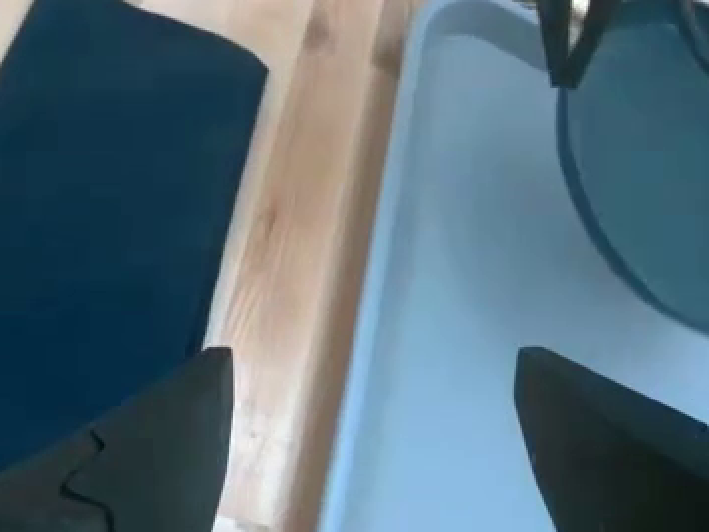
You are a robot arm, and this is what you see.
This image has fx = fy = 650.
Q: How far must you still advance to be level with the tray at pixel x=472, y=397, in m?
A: 0.199 m
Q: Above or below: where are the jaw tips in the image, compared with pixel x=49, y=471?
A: Above
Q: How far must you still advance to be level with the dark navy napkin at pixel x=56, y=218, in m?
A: 0.172 m
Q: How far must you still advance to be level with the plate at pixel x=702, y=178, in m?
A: 0.245 m
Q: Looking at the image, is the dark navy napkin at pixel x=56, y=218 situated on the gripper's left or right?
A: Left
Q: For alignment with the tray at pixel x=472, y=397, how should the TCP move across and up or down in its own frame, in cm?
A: 7.3 cm right, 13.3 cm down
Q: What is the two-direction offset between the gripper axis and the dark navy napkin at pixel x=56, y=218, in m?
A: 0.123 m left, 0.026 m down
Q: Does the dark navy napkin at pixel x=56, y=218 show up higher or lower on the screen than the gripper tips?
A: Higher
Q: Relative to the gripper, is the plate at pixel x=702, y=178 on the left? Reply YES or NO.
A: NO
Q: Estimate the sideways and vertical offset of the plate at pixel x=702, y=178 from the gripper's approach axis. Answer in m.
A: 0.198 m right, 0.025 m down
